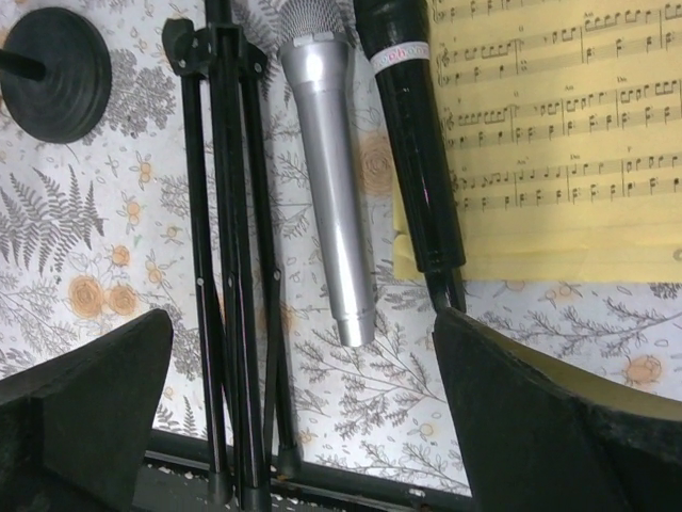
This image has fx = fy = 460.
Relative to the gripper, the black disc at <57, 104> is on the left.
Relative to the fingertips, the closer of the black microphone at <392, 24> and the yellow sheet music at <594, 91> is the black microphone.
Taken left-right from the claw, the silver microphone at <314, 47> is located 0.007 metres right.
